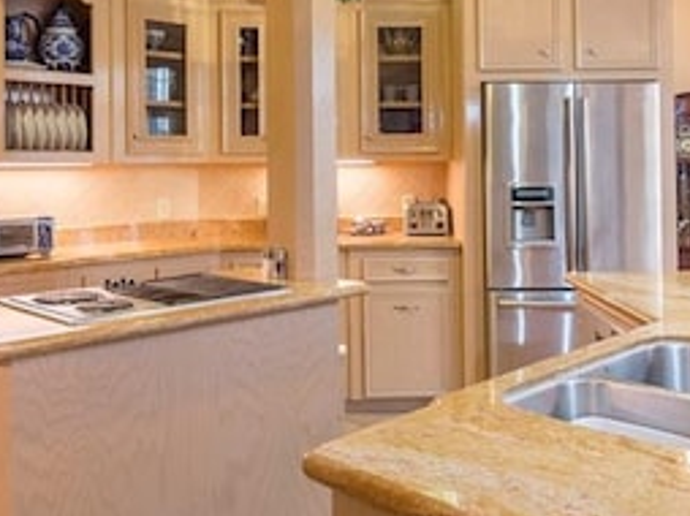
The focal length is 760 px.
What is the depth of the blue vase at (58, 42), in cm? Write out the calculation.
Endpoints: (62, 5), (62, 71)
Actual span ≈ 33.7 cm
Apparent span = 71 − 5 = 66 px
Distance = focal length × actual span / apparent span = 760 × 33.7 / 66 = 388.1 cm
